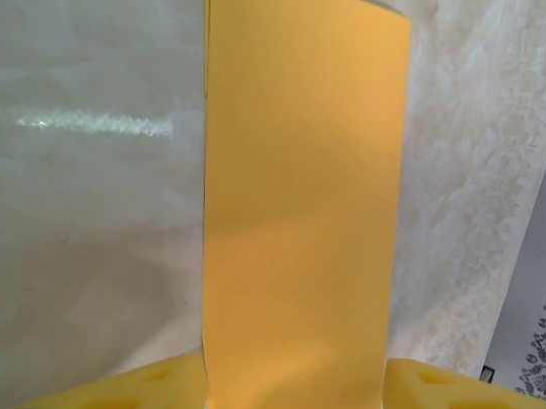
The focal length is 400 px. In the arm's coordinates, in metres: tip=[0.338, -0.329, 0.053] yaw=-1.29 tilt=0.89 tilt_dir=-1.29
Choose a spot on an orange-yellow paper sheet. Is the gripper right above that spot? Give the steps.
Orange-yellow paper sheet: pixel (309, 61)
Where the gripper would land: (199, 315)
Error right in the picture ≈ 0.047 m
Error up in the picture ≈ 0.066 m
Picture right, in the arm's axes = (cos(yaw), sin(yaw)) = (cos(-1.29), sin(-1.29)) = (0.277, -0.961)
Picture up, in the arm's axes = (-sin(yaw), cos(yaw)) = (0.961, 0.277)
Move = error right · picture right + error up · picture up = 0.047 · (0.277, -0.961) + 0.066 · (0.961, 0.277) = (0.076, -0.027) m
Goal = tip + move = (0.338, -0.329) + (0.076, -0.027) = (0.414, -0.356) m
Length of the move = √(0.076² + (-0.027)²) = 0.081 m
Lined up (within 0.02 m)? 0.081 ≥ 0.02, so no
